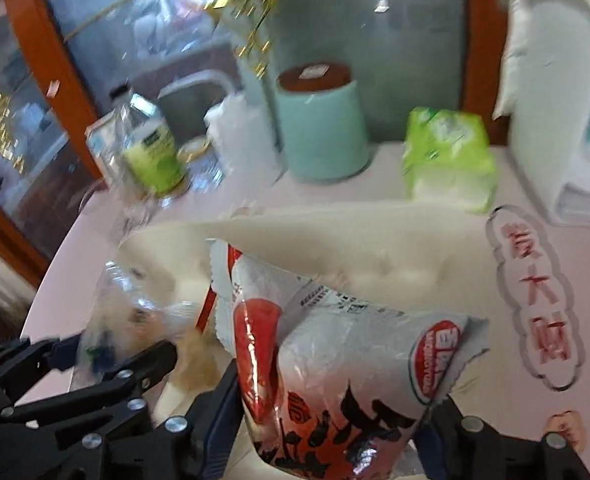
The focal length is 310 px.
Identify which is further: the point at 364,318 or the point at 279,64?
the point at 279,64

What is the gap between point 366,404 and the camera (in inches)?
2.55

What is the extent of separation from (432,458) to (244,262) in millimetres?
78

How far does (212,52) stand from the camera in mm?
370

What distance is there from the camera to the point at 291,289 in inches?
3.56

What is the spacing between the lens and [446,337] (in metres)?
0.064

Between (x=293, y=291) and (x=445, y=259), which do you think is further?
(x=445, y=259)

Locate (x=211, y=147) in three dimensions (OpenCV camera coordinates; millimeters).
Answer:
(-118, -132, 407)

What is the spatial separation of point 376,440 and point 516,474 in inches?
1.69

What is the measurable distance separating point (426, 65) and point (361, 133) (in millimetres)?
164

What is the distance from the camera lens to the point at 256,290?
0.284 ft

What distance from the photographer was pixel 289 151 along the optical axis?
0.380 meters

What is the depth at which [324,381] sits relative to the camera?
2.73 inches

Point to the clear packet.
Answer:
(122, 310)

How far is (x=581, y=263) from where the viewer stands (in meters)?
0.233

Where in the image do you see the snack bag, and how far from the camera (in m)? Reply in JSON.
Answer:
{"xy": [346, 380], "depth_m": 0.067}

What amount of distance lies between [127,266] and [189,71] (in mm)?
306

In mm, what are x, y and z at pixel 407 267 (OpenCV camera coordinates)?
(104, 24, 267)

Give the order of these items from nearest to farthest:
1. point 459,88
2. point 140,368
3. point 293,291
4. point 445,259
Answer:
1. point 293,291
2. point 140,368
3. point 445,259
4. point 459,88
